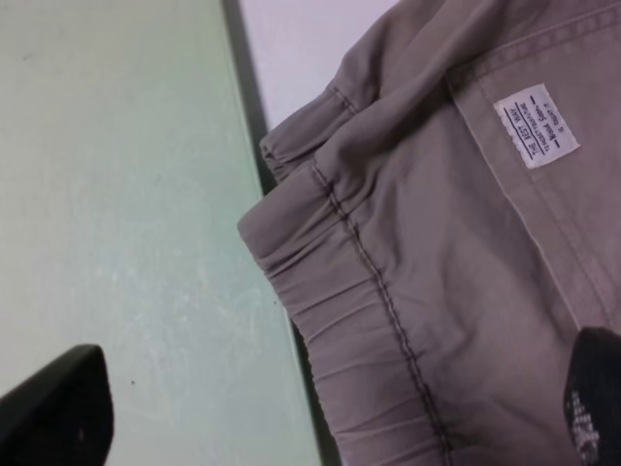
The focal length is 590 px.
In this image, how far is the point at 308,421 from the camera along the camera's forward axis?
0.874 ft

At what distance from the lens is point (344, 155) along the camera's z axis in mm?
242

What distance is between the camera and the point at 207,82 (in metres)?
0.301

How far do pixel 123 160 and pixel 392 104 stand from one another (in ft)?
0.470

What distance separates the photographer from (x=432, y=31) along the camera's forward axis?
26.4cm

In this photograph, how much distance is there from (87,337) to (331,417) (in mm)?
131

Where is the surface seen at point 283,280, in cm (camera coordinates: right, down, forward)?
(-1.1, 2.1, 25.3)

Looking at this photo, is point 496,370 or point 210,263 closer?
point 496,370

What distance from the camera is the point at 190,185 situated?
0.295 m

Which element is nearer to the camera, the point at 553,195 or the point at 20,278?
the point at 553,195

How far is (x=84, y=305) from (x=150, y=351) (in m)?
0.042

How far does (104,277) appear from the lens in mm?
296

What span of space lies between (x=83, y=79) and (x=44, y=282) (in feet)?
0.354

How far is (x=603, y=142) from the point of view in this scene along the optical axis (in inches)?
9.78

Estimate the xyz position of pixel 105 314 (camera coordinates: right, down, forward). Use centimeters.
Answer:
(-10.0, 4.1, 29.3)

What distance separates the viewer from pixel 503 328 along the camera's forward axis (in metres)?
0.231

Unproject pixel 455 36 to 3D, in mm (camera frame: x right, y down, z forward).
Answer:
(63, -83, 255)

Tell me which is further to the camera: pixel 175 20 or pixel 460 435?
pixel 175 20

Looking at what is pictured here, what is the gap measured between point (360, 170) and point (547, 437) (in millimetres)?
131

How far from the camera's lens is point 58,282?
0.986ft

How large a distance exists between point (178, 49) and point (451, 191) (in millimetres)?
162
